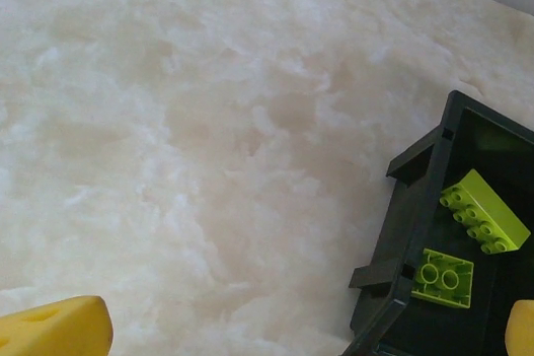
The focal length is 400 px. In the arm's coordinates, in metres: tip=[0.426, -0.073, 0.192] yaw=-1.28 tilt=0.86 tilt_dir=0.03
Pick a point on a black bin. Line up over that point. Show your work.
Black bin: at (393, 262)
Where the gripper would land: (226, 323)
Offset right in the image ≈ 0.083 m
Offset up in the image ≈ 0.033 m
Image right, in the arm's axes = (cos(yaw), sin(yaw)) = (cos(-1.28), sin(-1.28)) = (0.287, -0.958)
Image up, in the arm's axes = (-sin(yaw), cos(yaw)) = (0.958, 0.287)
Move = offset right × image right + offset up × image up = 0.083 × (0.287, -0.958) + 0.033 × (0.958, 0.287) = (0.055, -0.070) m
Goal = tip + move = (0.426, -0.073) + (0.055, -0.070) = (0.481, -0.143) m
Distance to move = √(0.055² + (-0.070)²) = 0.089 m
Lined up to begin with (within 0.02 m)? 0.089 ≥ 0.02, so no
